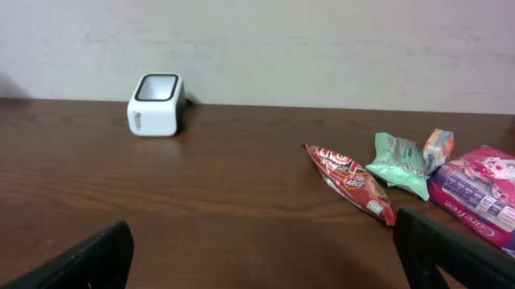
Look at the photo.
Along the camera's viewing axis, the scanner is 463 mm out.
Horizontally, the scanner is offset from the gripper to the left.
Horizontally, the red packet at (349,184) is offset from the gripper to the right.
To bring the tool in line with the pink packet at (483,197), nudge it right.
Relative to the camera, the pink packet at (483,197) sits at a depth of 289 mm.
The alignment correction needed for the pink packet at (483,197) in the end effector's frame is 254 mm right and 104 mm down.
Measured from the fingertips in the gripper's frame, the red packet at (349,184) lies 122 mm right, 120 mm down and 218 mm forward.
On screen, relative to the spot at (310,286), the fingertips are higher.
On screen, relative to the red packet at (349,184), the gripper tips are lower.
